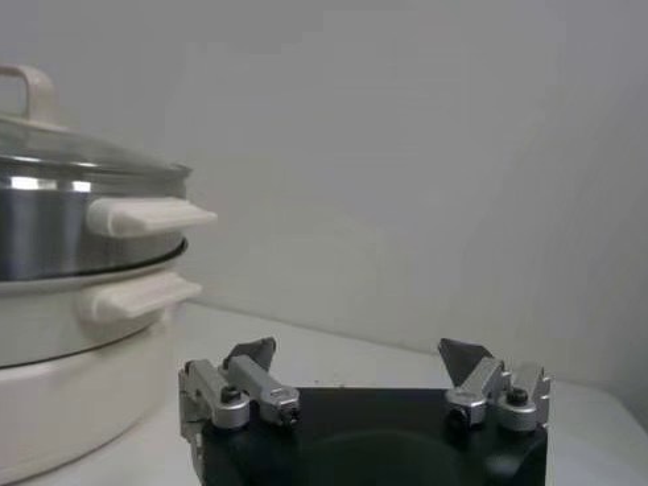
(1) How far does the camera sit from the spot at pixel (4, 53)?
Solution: 716 millimeters.
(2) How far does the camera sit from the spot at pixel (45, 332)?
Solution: 282 millimeters.
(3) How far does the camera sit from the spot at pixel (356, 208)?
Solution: 597 millimeters.
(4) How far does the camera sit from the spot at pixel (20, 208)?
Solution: 255 millimeters.
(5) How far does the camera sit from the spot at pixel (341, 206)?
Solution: 603 millimeters.
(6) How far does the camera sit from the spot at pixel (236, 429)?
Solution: 142 millimeters.
